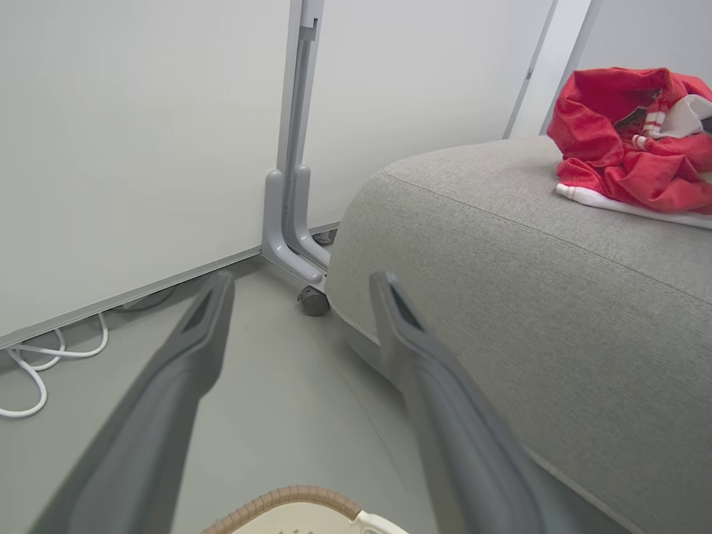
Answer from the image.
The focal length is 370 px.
(1) I'm wondering how far the grey leg seen at 291,223 is from the seat seen at 580,296.
[1] 32.3 centimetres [2] 57.3 centimetres
Solution: [2]
(2) What depth does the camera see the grey leg seen at 291,223 at?
[1] 172.5 centimetres [2] 78.6 centimetres
Solution: [2]
(3) Checking: how far is the seat seen at 580,296 from my camera right now?
[1] 4.7 centimetres [2] 9.1 centimetres [3] 17.5 centimetres [4] 33.9 centimetres
Solution: [4]
(4) Which object lies further away from the lens, the point at 665,363 or the point at 615,170?
[1] the point at 665,363 [2] the point at 615,170
Solution: [2]
(5) Which one is closer to the lens, the point at 504,353 or the point at 172,176, in this image?
[1] the point at 504,353 [2] the point at 172,176
Solution: [1]
(6) What is the distance between the camera and the point at 460,122?
[1] 115.5 centimetres [2] 52.5 centimetres
Solution: [1]
